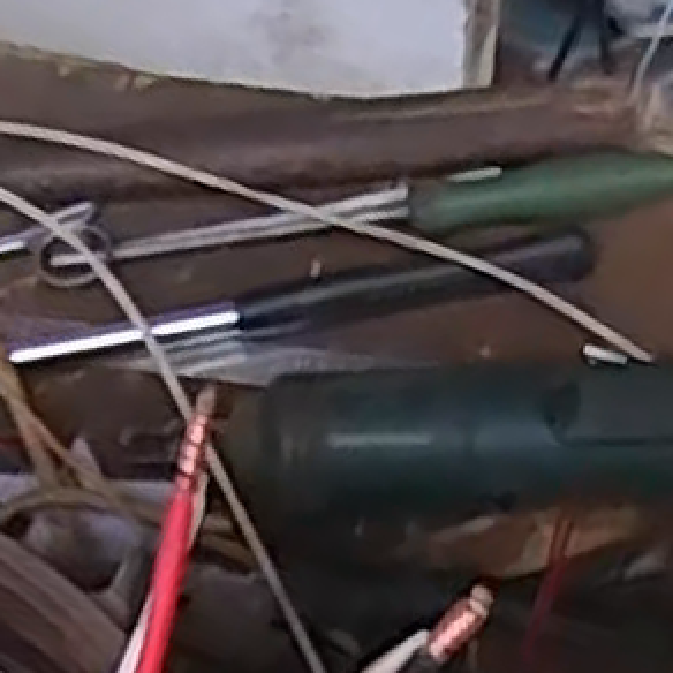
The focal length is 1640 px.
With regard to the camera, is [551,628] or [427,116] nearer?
[551,628]

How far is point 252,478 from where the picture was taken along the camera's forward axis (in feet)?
1.823

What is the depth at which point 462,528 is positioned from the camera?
584 mm

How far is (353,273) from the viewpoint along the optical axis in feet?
2.018

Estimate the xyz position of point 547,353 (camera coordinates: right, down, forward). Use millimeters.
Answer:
(77, 6, 611)

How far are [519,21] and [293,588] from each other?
0.782 metres

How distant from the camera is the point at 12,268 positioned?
63.6 cm

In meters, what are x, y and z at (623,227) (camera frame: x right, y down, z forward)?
(0.108, -0.042, 0.624)

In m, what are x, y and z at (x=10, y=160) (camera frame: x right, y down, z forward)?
(-0.125, -0.067, 0.623)

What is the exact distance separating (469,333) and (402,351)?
1.03 inches

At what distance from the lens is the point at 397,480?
55.8 centimetres

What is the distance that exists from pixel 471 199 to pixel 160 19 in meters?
0.231

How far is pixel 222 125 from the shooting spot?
643 millimetres

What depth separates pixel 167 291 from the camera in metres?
0.639

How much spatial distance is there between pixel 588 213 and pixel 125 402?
0.188 meters

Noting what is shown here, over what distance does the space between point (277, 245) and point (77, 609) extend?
13.62 inches

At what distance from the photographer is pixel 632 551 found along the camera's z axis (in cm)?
57.0

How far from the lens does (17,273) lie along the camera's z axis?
2.088 ft

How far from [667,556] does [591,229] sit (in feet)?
0.417

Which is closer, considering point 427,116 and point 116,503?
point 116,503
